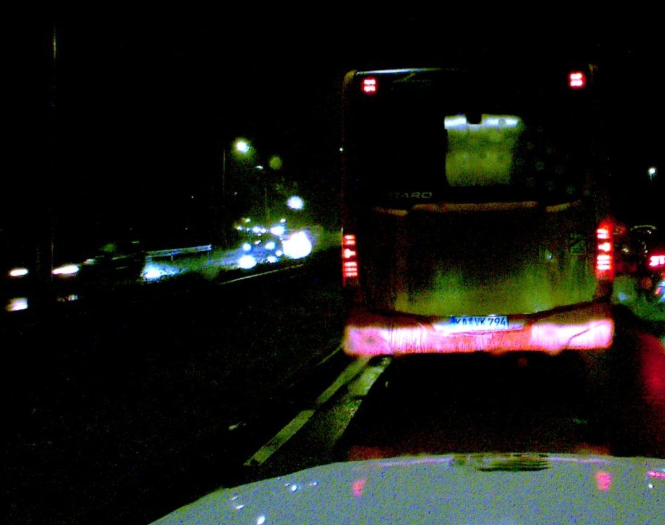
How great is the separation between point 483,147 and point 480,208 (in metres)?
0.55

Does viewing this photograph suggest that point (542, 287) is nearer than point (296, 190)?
Yes

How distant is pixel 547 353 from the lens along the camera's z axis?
16.9 feet

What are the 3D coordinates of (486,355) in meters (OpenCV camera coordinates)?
(1.36, 0.84, 5.31)

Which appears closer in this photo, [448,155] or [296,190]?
[448,155]

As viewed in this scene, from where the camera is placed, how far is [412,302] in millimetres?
5517

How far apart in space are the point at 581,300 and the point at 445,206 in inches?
59.6

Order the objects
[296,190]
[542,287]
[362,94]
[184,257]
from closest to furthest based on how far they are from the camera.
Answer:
[542,287] < [362,94] < [184,257] < [296,190]

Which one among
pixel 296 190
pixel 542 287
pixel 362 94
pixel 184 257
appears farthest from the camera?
pixel 296 190

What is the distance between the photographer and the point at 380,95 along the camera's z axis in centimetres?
555

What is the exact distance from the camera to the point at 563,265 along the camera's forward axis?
5.16 meters

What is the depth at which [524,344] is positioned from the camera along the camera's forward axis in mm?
5267

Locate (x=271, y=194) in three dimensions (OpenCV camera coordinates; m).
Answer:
(-6.82, -7.91, 74.48)

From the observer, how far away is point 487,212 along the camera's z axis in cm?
529

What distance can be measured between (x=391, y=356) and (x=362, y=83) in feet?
8.15

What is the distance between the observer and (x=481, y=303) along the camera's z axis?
17.6ft

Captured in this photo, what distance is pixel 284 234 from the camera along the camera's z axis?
56.3 metres

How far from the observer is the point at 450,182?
5403 mm

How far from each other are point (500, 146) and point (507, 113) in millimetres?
301

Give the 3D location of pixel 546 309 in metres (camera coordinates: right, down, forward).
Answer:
(1.92, 0.44, 5.23)

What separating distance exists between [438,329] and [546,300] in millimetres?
1022

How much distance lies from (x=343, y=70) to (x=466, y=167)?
1.46 m
